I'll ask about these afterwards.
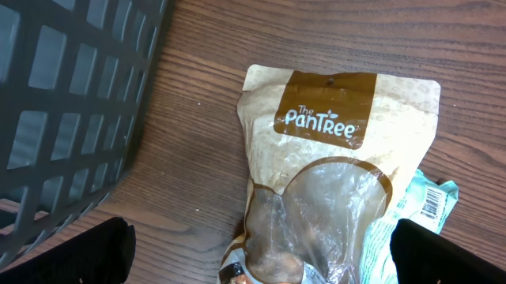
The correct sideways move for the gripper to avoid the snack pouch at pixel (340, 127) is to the left.
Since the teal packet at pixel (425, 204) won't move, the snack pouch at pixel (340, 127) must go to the right in the image to meet it.
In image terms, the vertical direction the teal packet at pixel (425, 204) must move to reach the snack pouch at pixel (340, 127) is up.
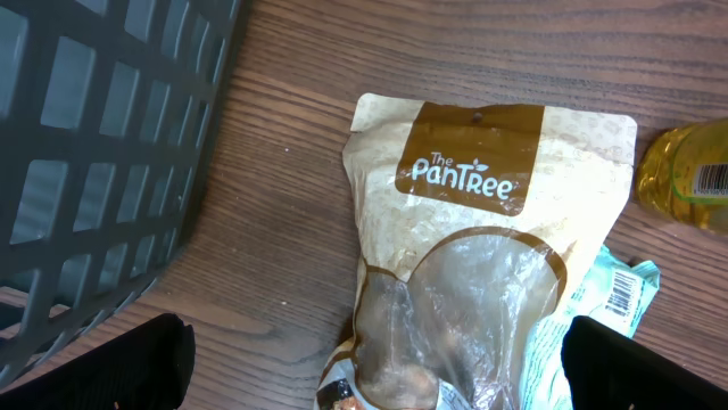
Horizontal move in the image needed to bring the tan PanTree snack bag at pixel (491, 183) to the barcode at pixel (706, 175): right.
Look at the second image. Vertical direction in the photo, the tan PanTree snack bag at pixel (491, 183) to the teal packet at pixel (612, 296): down.
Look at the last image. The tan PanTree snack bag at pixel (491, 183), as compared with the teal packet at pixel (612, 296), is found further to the left in the image.
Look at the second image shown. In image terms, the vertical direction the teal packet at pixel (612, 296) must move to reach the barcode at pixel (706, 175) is up.
